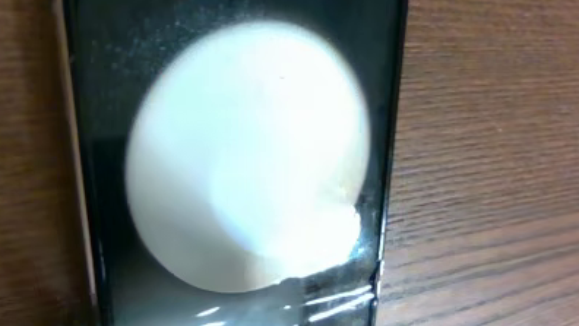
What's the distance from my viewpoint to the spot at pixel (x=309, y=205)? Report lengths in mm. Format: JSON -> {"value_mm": 101}
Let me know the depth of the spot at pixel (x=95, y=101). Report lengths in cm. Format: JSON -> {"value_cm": 7.3}
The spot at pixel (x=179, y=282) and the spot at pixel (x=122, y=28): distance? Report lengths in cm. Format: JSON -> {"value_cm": 4.8}
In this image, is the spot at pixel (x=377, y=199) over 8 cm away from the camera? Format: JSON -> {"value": true}
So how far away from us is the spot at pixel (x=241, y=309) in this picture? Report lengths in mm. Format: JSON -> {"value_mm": 99}
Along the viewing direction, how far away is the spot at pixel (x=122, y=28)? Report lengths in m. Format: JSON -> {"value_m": 0.073}
